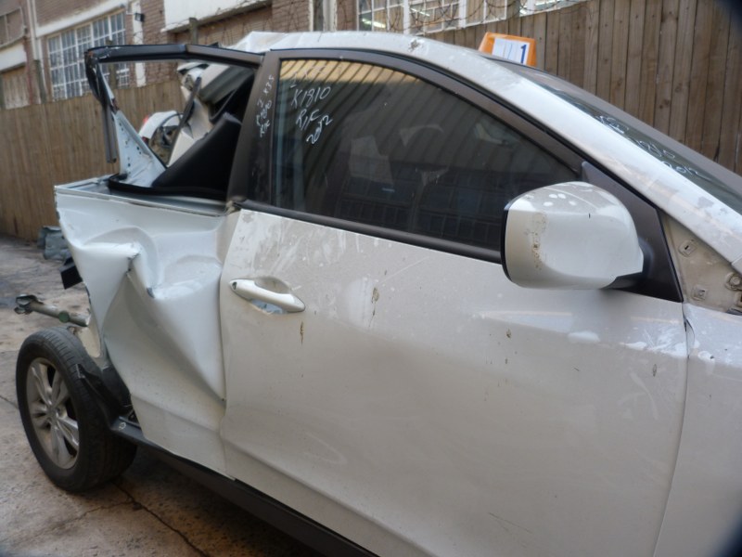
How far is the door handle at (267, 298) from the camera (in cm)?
126.8
